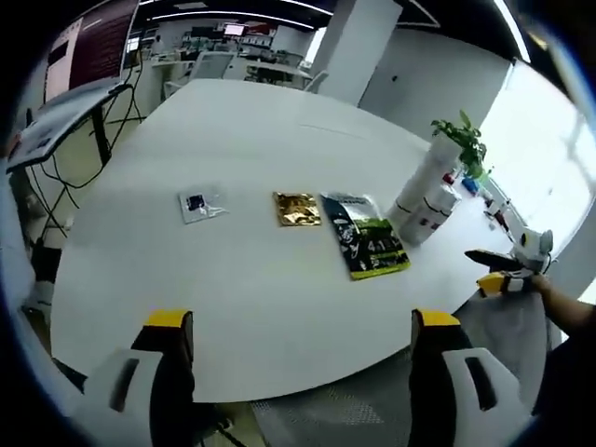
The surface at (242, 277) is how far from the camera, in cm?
20 centimetres or so.
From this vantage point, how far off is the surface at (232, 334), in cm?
15 centimetres from the camera.
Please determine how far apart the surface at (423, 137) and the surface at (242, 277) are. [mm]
Looks like 3052 millimetres.
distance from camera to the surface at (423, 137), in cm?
226 centimetres from the camera.
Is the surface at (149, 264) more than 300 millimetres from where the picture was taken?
no
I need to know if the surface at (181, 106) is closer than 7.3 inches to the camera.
no
